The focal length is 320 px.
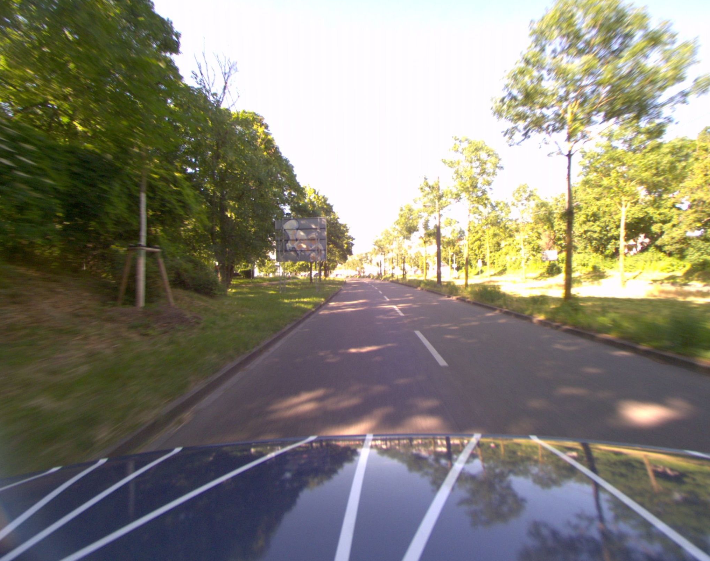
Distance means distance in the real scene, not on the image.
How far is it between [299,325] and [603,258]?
127 feet

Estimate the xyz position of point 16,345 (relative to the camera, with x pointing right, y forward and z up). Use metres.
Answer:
(-4.26, 4.28, -0.82)

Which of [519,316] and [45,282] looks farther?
[519,316]

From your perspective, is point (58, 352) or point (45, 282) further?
point (45, 282)

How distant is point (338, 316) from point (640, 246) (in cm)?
3673

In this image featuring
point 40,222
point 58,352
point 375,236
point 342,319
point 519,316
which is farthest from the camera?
point 375,236

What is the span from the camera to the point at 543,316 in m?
8.98

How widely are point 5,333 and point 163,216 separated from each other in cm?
455

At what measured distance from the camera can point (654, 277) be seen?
85.3 feet

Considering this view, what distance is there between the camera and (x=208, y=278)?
11.1 metres

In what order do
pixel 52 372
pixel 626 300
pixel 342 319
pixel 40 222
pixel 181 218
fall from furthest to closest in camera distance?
pixel 626 300 > pixel 342 319 > pixel 181 218 > pixel 40 222 > pixel 52 372

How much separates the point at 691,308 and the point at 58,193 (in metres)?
17.0

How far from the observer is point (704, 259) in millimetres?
23352

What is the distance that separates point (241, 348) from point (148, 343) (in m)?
1.48

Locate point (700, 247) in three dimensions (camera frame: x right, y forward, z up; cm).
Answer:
(2719, 2360, 254)

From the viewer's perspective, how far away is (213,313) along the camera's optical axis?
8990mm

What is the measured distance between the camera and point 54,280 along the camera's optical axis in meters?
6.97

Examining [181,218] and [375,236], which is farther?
[375,236]

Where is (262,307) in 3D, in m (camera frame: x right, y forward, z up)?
(-3.44, 12.29, -1.02)

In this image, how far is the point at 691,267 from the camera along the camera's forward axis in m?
24.1

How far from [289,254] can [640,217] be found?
102 ft

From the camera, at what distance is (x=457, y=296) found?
1645 cm

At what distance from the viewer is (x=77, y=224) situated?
23.0 ft
